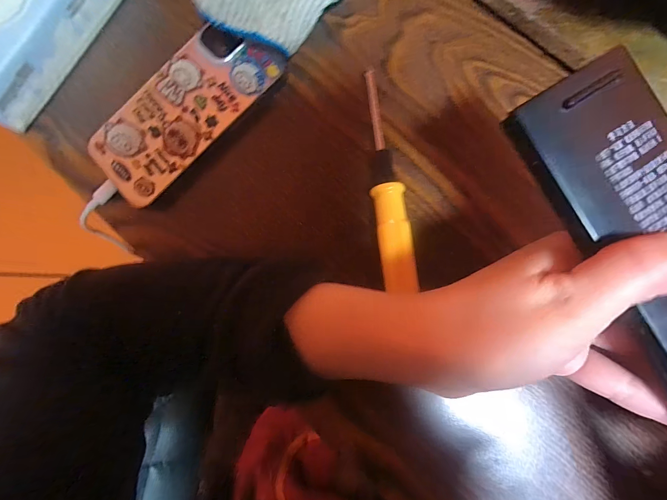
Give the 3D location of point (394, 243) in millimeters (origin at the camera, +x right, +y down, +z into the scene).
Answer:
(35, -4, 175)

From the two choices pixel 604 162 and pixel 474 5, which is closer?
pixel 604 162

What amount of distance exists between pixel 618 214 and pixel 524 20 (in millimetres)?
159

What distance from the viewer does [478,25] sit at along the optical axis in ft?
0.661

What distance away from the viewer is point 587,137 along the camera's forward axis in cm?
10.1

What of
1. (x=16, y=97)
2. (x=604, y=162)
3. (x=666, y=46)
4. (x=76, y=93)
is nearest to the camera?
(x=604, y=162)

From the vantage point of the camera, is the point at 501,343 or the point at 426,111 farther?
the point at 426,111

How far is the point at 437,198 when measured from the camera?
194mm

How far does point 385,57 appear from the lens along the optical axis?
0.207 meters

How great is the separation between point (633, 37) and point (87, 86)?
0.374 meters

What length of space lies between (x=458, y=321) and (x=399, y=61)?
18.1 centimetres

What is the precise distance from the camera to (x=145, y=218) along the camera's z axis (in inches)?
8.17

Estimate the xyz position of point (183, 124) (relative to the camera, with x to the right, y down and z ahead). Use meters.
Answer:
(-0.103, -0.086, 0.207)

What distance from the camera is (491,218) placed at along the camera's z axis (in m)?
0.185

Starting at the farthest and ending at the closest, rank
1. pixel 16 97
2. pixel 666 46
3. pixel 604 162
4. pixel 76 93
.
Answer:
1. pixel 76 93
2. pixel 16 97
3. pixel 666 46
4. pixel 604 162

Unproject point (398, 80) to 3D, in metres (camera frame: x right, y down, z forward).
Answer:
(0.044, -0.114, 0.204)

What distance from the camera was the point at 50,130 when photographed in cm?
22.5

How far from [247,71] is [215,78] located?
0.074 ft

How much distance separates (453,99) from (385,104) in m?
0.044

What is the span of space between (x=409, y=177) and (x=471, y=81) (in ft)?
0.246

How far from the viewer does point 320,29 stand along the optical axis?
0.704ft

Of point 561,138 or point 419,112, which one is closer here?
point 561,138

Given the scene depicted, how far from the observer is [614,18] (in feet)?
0.605
